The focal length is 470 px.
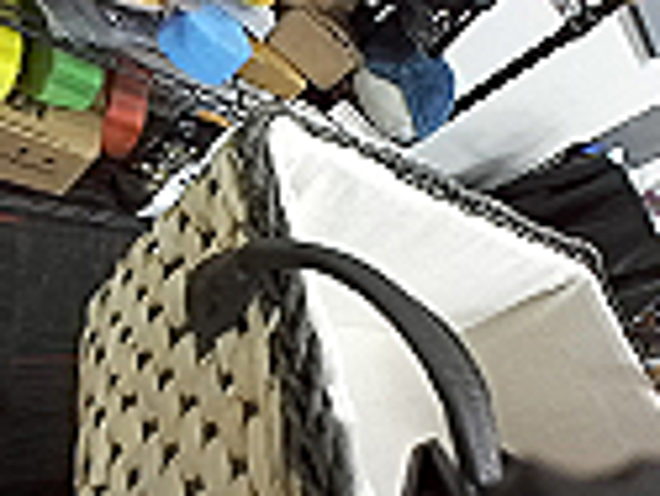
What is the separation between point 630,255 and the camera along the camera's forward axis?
135.7 centimetres

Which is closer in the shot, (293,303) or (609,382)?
(293,303)

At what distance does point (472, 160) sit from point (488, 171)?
0.146 metres

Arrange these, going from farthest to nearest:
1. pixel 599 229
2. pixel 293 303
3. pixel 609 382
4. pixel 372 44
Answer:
pixel 599 229, pixel 372 44, pixel 609 382, pixel 293 303

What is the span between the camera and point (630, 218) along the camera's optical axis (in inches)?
54.24

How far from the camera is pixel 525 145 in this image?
1.797 metres

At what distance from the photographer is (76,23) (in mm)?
578

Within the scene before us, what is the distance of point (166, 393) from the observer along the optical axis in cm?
21.1

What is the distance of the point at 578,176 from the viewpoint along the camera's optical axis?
1.556 m

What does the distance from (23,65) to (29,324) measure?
492mm

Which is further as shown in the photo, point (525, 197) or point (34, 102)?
point (525, 197)

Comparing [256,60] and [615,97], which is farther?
[615,97]

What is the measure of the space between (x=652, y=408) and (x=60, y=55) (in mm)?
839

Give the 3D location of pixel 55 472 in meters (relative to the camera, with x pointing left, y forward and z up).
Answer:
(0.503, 0.893, -0.414)

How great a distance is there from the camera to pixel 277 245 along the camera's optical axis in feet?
0.531

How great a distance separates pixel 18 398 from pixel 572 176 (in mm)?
1637

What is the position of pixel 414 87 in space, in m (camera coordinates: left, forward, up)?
(-0.138, 0.767, 0.261)

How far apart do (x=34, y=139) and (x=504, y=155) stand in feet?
5.223

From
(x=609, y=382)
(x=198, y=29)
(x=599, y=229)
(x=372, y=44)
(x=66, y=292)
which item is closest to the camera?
(x=609, y=382)

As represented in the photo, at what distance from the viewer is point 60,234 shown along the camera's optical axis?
3.566ft

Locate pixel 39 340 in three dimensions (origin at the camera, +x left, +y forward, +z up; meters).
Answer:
(0.570, 0.967, -0.183)

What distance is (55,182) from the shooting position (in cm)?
85.2

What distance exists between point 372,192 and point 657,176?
8.681 ft
